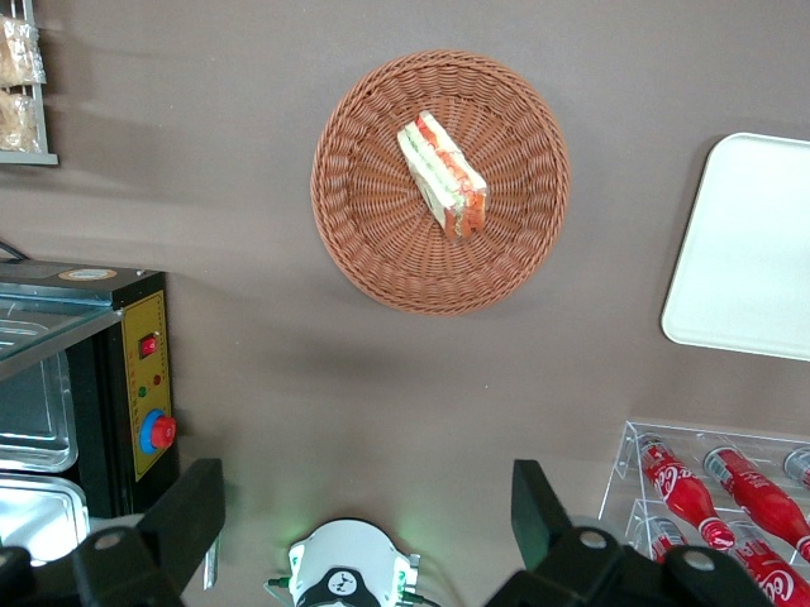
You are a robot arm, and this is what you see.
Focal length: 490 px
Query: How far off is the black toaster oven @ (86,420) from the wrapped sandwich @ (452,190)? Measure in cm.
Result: 49.0 cm
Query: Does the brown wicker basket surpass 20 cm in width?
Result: Yes
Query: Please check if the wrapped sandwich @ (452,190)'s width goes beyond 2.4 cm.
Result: Yes
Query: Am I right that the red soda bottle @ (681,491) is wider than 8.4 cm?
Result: No
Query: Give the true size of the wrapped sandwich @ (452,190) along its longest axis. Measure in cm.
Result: 14.8 cm
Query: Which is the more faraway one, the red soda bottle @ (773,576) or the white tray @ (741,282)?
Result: The white tray
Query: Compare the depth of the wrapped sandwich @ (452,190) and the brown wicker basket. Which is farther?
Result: The brown wicker basket
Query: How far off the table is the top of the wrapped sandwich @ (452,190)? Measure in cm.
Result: 13.3 cm
